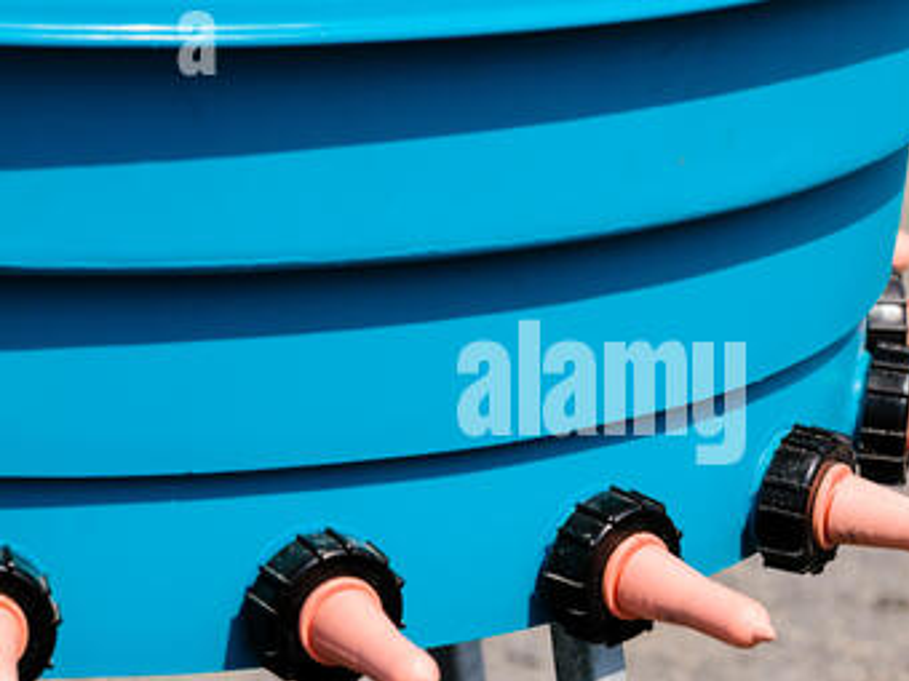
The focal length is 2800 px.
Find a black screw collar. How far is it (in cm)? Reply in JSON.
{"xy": [292, 594], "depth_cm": 97.9}
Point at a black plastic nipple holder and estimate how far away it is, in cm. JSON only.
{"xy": [592, 562], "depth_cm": 101.2}
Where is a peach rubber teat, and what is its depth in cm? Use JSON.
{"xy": [894, 519], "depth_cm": 103.8}
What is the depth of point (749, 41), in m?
0.960
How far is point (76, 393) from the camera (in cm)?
94.7
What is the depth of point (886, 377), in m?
1.151
